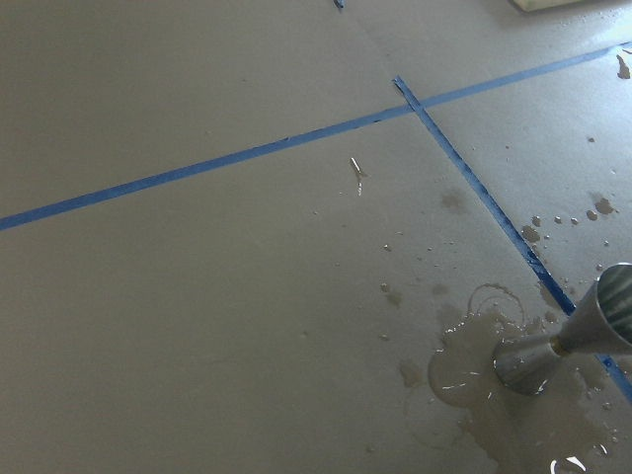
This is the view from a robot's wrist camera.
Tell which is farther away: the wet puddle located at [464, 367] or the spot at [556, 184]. the spot at [556, 184]
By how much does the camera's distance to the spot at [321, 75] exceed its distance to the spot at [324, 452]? 0.162m
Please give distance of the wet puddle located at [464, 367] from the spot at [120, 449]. 0.226m
